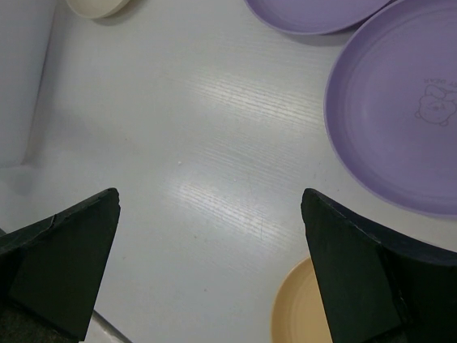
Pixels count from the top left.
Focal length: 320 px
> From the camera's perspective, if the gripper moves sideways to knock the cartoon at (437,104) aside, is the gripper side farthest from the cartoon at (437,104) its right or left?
Left
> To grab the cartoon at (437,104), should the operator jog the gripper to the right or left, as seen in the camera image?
Right
